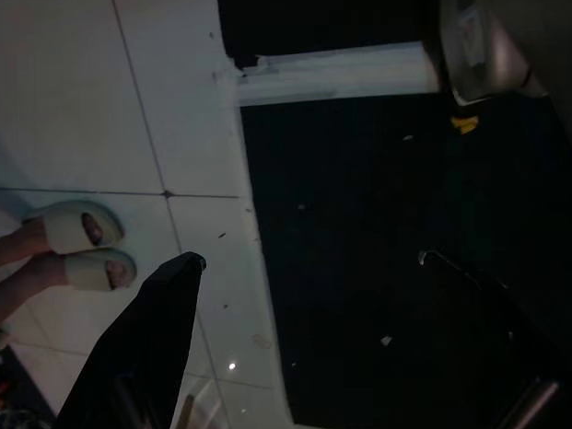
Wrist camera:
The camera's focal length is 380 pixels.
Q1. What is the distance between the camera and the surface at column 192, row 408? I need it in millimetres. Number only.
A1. 1106

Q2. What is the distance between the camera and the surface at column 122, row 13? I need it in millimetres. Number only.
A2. 600

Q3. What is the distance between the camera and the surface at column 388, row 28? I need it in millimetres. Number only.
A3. 501

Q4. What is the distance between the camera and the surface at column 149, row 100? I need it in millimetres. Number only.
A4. 663

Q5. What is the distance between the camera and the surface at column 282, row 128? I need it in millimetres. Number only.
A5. 617

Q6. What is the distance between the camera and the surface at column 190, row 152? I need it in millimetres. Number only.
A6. 693

